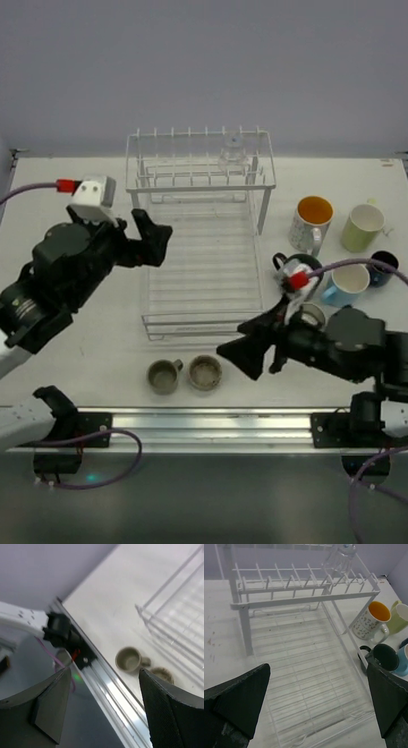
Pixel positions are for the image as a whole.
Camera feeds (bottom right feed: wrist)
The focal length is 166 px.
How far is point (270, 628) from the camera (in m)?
0.520
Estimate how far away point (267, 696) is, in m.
0.423
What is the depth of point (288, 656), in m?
0.495
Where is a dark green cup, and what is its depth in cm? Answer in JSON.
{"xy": [383, 658], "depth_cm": 52.6}
